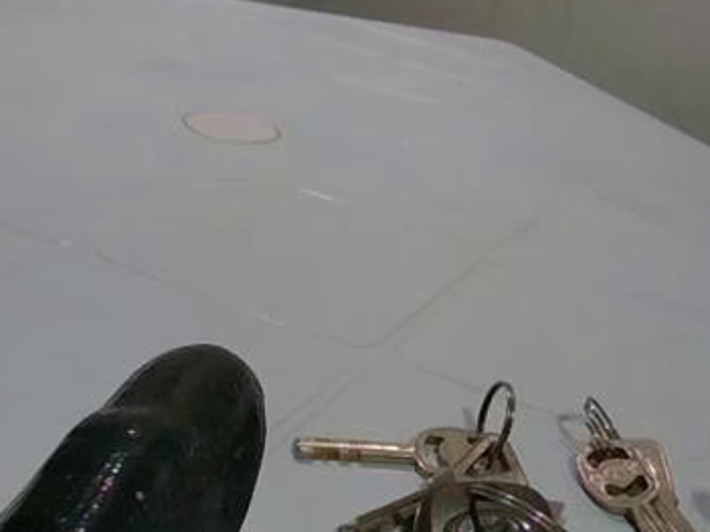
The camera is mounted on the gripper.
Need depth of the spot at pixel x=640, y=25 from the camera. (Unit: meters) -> 0.880
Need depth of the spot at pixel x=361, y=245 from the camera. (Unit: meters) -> 0.341
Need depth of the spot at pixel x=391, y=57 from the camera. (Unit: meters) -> 0.736
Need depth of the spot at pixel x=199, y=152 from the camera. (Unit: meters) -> 0.409
